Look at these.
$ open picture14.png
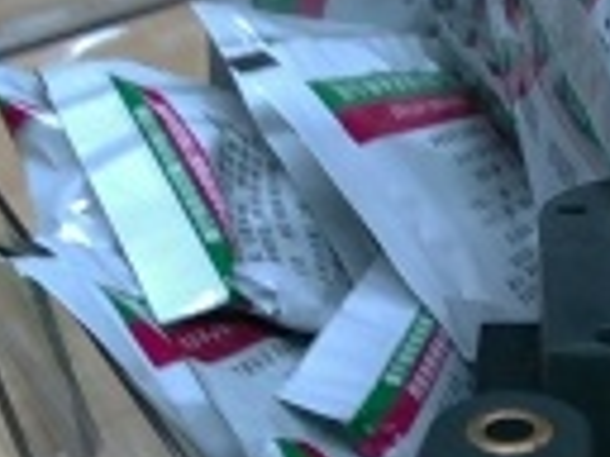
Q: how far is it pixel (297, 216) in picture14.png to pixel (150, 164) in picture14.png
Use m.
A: About 0.026m apart.
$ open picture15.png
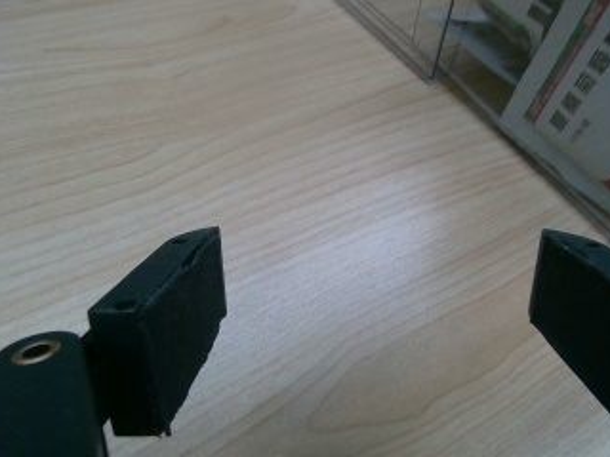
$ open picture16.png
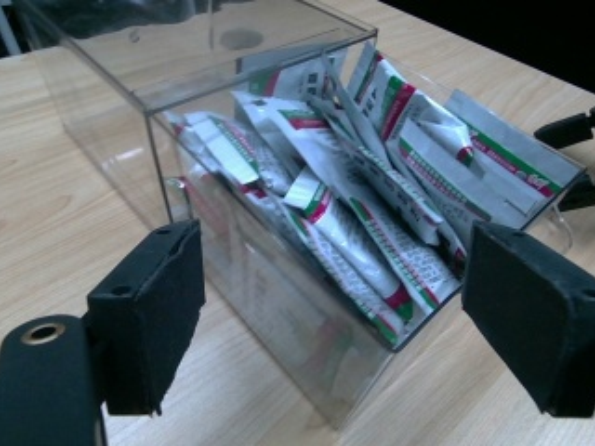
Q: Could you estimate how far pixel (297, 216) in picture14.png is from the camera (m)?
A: That's 0.183m.
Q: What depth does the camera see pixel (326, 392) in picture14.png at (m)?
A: 0.135m or so.
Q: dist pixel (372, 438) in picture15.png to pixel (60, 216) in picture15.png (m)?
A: That's roughly 0.137m.
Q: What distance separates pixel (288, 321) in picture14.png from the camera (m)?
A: It's 0.166m away.
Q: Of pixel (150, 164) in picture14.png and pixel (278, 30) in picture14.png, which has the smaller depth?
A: Closer: pixel (150, 164) in picture14.png
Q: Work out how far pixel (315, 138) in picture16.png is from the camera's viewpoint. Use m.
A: Close to 0.196m.
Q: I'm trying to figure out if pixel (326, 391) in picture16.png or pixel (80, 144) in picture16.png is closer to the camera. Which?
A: Pixel (326, 391) in picture16.png is nearer the lens.
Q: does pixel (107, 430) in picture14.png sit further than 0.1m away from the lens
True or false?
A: true
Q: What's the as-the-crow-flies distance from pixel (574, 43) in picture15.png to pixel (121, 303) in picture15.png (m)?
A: Looks like 0.169m.
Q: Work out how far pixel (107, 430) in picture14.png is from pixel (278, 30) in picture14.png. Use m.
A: Estimated: 0.081m.
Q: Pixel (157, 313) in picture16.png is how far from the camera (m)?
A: I'd estimate 0.074m.
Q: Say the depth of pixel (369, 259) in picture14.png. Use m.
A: 0.171m or so.
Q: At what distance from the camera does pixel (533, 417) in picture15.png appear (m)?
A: Somewhere near 0.121m.
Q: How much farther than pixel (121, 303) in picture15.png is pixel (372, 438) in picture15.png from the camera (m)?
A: 0.051m more distance.
